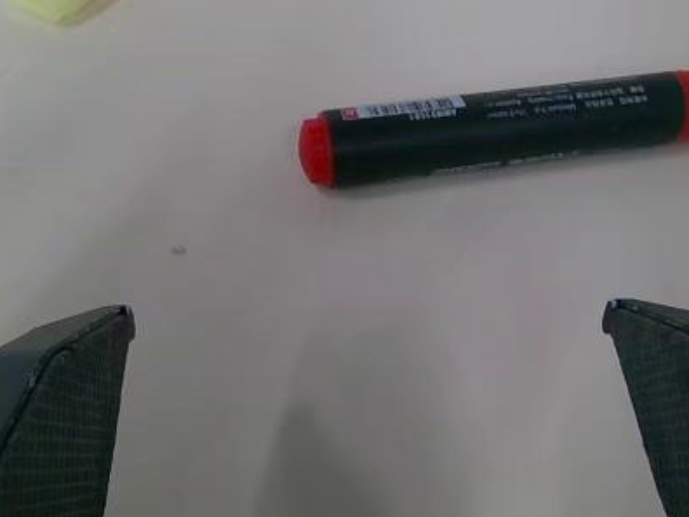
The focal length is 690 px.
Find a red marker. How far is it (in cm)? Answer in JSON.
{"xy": [371, 143], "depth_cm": 15.6}
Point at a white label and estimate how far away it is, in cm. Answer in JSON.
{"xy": [448, 103], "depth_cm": 16.3}
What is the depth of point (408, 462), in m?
0.13
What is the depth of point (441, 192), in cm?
17.4
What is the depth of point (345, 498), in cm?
12.3
